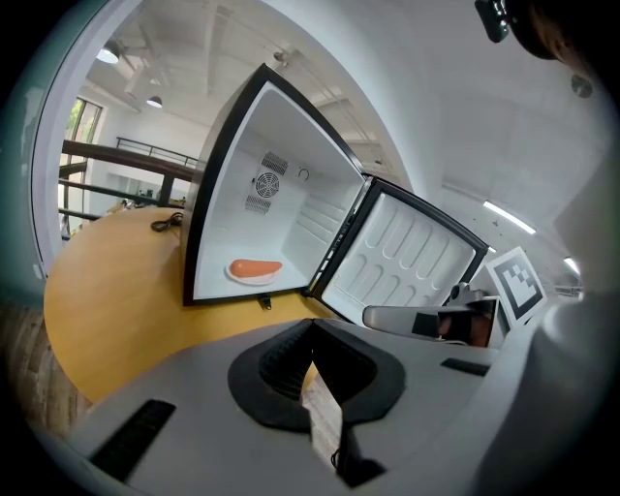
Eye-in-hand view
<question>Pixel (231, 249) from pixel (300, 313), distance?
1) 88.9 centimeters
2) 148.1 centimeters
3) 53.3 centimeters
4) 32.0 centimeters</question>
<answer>4</answer>
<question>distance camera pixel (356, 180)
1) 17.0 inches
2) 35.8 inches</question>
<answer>1</answer>
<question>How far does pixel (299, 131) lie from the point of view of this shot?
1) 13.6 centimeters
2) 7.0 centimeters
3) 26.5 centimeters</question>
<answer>3</answer>
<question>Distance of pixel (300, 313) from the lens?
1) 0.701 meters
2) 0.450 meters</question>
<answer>2</answer>
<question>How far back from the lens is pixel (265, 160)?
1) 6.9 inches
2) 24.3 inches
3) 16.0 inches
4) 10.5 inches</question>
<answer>3</answer>
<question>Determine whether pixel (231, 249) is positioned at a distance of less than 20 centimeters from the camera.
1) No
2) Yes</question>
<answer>1</answer>
